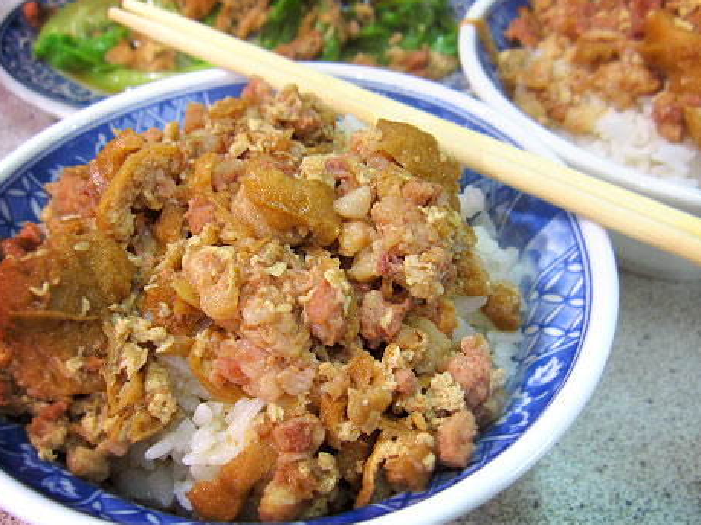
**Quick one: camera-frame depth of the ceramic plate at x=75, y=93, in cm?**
Maybe 29.1 cm.

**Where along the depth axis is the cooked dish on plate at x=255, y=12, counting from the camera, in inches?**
It's 12.3 in away.

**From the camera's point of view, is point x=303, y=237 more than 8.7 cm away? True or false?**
True.

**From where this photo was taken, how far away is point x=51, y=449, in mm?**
About 172 mm from the camera.

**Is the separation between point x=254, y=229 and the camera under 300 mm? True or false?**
True.

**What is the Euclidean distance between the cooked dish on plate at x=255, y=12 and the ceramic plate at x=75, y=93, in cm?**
Somewhere around 7.1 cm.

